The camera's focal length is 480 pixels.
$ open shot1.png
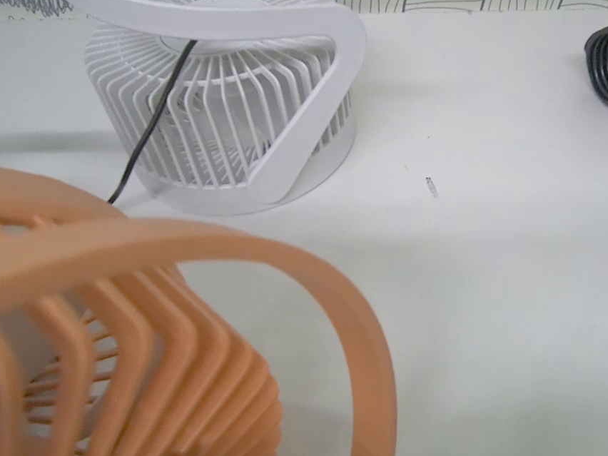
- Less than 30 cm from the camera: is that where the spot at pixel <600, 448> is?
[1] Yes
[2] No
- 1
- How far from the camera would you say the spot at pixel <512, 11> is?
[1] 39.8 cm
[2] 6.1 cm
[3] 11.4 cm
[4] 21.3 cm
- 1
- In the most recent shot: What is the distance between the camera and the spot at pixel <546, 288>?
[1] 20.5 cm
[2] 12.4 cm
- 1
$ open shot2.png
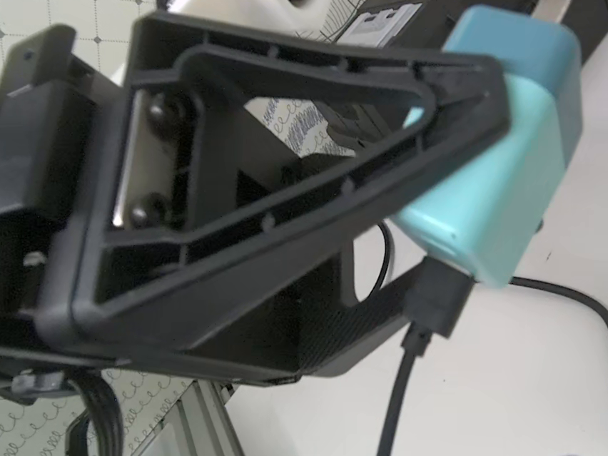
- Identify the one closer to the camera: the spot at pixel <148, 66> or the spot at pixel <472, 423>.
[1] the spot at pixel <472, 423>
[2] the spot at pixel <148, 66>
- 2
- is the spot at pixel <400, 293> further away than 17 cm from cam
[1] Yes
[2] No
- 2
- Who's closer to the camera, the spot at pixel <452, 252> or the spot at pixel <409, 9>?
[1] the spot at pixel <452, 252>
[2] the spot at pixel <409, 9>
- 1
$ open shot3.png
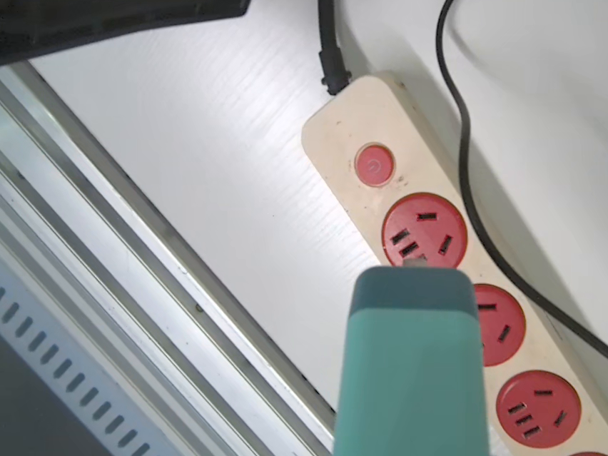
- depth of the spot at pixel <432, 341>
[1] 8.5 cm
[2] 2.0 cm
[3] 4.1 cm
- 1
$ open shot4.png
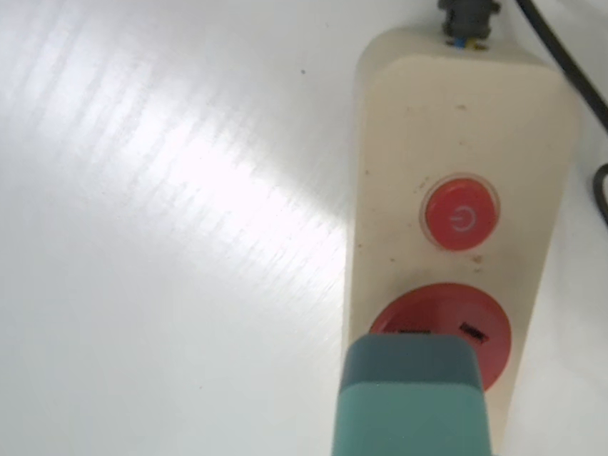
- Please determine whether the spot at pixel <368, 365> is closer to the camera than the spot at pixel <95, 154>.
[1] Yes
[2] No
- 1
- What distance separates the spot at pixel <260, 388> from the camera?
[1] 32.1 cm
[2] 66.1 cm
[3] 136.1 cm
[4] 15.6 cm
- 4
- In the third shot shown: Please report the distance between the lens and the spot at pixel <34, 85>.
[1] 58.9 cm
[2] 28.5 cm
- 2
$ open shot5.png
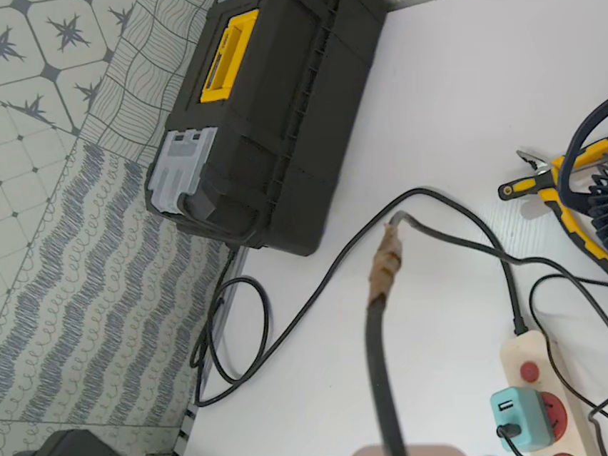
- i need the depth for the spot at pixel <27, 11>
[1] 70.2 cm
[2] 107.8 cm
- 1
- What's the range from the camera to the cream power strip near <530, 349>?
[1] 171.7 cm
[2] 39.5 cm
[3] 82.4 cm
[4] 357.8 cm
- 2
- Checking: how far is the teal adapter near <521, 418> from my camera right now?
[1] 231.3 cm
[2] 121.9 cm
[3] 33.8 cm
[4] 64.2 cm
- 3
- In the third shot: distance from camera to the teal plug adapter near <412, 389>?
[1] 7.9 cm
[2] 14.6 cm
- 1
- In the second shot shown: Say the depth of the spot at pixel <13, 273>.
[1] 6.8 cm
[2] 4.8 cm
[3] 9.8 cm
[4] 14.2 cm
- 3
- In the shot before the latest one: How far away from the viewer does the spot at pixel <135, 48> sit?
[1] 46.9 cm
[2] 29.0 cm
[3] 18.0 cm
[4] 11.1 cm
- 4
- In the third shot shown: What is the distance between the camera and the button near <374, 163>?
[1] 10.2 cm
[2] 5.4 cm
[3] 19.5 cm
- 3
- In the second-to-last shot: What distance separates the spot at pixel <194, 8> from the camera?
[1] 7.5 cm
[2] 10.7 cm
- 2
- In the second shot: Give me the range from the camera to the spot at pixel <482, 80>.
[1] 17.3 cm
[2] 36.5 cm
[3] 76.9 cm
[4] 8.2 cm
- 4
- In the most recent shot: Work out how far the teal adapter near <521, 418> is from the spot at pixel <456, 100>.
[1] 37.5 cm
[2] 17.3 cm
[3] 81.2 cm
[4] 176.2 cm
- 1
